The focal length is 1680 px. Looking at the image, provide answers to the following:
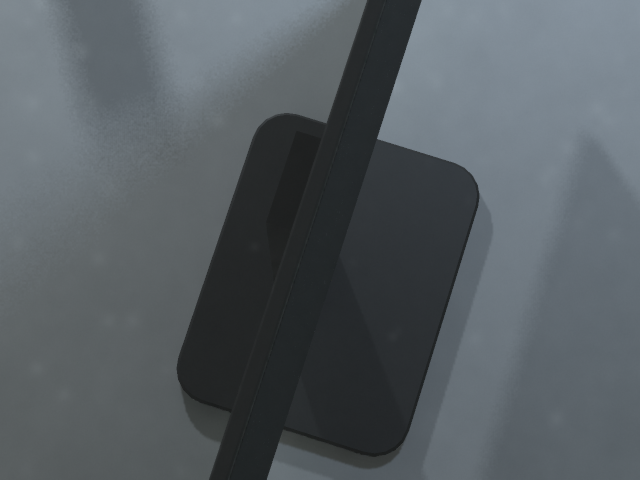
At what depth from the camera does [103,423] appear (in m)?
1.185

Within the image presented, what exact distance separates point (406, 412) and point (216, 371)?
13.6 centimetres

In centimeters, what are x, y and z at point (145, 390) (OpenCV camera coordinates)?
(-12.3, 10.6, 119.0)

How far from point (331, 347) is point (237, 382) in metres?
0.070

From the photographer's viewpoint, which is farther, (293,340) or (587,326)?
(587,326)

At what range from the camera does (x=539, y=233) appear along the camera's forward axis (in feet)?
3.981

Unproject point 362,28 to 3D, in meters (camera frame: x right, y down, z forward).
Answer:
(0.020, -0.100, 0.793)

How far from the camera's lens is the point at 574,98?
4.049 feet

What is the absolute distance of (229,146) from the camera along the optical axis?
1.226 m

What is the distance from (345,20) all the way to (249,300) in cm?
22.3

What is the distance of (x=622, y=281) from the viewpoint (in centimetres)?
120.7

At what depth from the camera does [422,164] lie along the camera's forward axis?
121.3 centimetres

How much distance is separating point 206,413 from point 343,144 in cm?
41.7

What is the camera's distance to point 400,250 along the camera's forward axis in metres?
1.201

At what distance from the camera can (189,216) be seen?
1215mm

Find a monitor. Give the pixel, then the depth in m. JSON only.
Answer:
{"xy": [369, 281], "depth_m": 1.196}

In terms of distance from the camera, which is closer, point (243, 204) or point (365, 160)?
point (365, 160)

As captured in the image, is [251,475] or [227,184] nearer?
[251,475]
